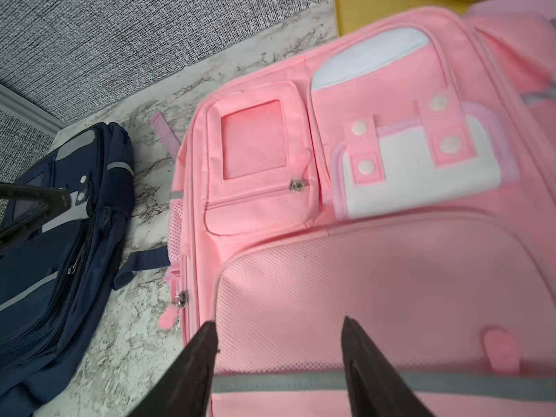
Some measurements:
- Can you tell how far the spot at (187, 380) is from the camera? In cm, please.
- It's 6.9 centimetres away.
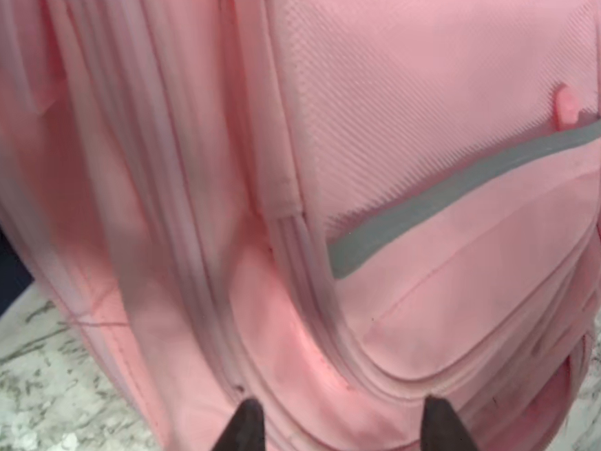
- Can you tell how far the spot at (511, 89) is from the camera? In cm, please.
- It's 16.9 centimetres away.
